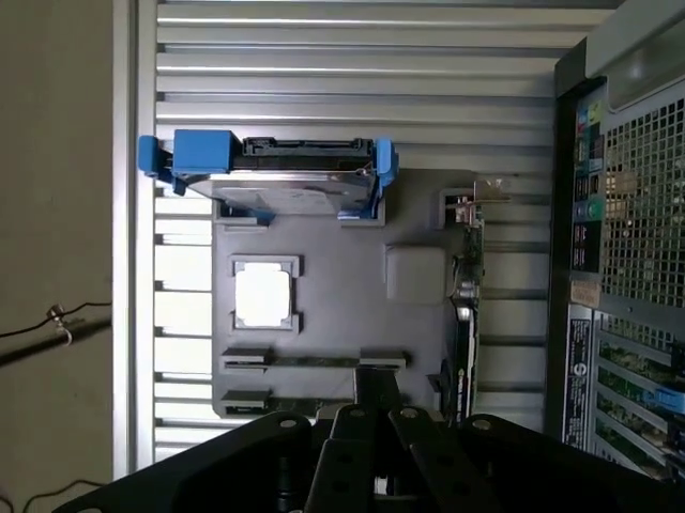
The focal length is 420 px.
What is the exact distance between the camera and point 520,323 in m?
0.351

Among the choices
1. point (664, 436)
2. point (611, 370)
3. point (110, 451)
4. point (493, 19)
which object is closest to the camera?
point (664, 436)

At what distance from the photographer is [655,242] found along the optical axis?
0.779 feet

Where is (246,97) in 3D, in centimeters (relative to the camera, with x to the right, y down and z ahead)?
(-8.0, -13.8, 35.2)

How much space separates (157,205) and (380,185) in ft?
0.745

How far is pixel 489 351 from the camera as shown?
353mm

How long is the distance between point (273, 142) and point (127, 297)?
24.0 cm

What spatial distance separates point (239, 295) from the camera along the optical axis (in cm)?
33.5

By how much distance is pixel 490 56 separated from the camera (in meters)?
0.343

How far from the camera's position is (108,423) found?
1214mm

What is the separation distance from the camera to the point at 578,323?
331 mm

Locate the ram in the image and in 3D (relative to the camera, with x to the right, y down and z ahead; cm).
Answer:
(311,362), at (-2.4, 8.3, 34.3)

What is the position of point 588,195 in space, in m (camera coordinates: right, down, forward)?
(0.181, -0.049, 0.307)

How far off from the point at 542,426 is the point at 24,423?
4.790 feet

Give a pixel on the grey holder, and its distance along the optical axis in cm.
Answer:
[333,310], 34.7 cm

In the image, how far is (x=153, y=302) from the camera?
14.25 inches

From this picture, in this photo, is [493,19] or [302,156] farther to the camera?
[493,19]

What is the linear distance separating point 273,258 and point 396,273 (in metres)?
0.153

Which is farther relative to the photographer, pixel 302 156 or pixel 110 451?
pixel 110 451
